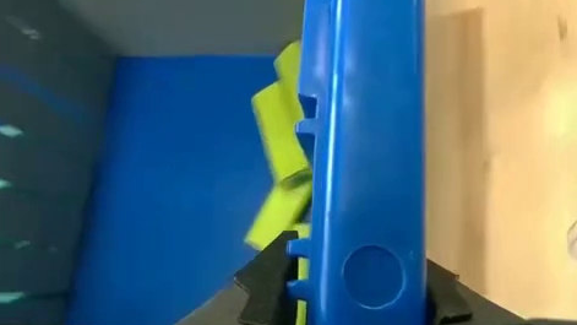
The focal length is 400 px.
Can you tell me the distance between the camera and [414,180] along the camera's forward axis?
6.9cm

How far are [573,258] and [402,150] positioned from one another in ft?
0.66

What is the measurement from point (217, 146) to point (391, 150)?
0.21 metres

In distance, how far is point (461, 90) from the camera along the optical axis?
0.27 m

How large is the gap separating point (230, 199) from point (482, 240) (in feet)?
0.52

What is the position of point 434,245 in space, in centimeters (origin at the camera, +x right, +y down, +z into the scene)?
(9.3, 5.3, 24.8)

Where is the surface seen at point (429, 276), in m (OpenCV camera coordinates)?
(0.027, 0.022, 0.074)

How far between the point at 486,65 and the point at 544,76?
3.6cm

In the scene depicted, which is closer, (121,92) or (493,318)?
(493,318)

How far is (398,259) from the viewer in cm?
6.5

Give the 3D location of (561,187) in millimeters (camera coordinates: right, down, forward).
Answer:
(158, 14, 224)

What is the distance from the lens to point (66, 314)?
0.25 meters

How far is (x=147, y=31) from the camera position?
0.27 metres

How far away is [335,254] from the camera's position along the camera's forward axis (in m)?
0.07

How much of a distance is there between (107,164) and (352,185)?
0.25 meters

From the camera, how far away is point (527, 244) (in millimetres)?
223

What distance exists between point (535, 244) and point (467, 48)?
0.458 feet

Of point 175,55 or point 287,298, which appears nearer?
point 287,298

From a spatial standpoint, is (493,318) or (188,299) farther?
(188,299)

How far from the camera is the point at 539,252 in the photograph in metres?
0.22

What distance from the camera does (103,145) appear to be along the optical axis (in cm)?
28.1
